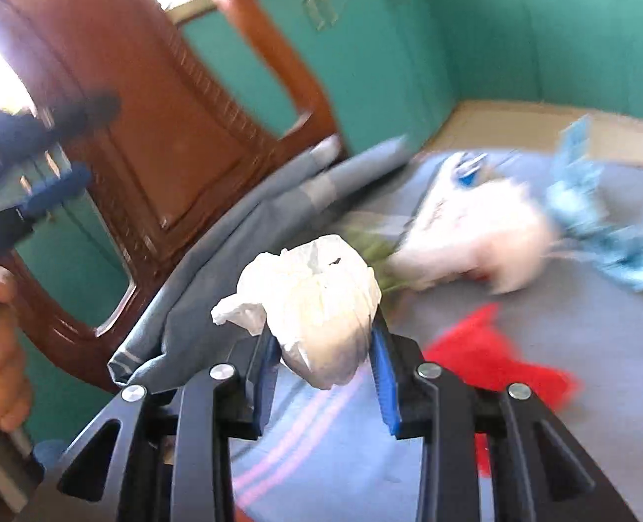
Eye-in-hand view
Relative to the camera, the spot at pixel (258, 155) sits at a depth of 11.5 in.
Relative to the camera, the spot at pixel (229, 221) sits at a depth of 9.9 in.
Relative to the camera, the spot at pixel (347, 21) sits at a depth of 26.4 in.
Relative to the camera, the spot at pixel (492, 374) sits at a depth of 5.3 in.
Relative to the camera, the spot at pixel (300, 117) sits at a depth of 13.8 in.
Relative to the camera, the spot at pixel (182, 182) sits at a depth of 9.5 in.
